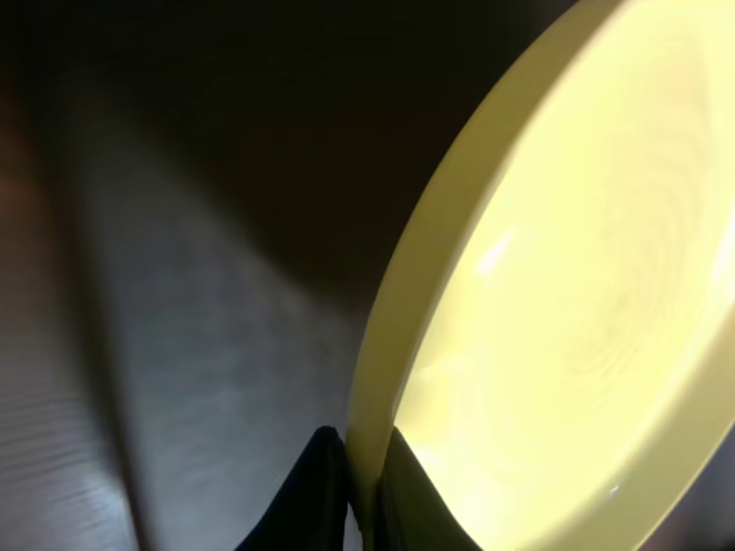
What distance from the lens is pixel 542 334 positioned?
131 millimetres

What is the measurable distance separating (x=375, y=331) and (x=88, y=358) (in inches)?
5.50

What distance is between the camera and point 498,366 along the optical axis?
0.125 metres

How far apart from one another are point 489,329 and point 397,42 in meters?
0.154

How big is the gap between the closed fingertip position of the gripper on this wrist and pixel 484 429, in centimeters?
5.0

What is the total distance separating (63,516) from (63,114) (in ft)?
0.482

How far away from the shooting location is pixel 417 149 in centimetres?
23.4

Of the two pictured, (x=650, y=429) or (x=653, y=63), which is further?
(x=650, y=429)

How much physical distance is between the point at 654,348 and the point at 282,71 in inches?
6.58

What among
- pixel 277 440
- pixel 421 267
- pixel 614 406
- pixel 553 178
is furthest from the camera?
pixel 277 440

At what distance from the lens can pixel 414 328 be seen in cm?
7.5

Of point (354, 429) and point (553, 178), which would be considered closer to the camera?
point (354, 429)

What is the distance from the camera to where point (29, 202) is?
0.160m

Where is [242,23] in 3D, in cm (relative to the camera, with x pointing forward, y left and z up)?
(18.3, 4.7, 9.4)

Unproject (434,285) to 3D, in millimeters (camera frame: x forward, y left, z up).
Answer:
(74, -10, -1)

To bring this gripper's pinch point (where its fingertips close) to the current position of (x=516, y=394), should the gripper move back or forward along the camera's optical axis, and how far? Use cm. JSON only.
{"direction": "forward", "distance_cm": 3.8}

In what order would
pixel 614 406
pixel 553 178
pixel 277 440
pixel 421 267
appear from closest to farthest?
pixel 421 267 → pixel 553 178 → pixel 614 406 → pixel 277 440

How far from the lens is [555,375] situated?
0.459 feet

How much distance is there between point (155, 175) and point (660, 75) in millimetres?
156

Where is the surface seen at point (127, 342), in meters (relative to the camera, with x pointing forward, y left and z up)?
(0.180, 0.089, -0.025)

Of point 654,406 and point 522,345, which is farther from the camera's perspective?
point 654,406

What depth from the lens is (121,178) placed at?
0.170 m

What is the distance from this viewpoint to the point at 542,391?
0.139 meters

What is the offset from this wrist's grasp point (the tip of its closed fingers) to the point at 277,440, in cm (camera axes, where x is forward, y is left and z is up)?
(12.6, 3.5, -4.0)

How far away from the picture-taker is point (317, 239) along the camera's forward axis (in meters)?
0.214

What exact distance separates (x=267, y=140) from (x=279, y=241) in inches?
1.60

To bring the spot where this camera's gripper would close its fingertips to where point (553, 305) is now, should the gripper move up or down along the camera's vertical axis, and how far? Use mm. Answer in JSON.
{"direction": "up", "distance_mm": 26}
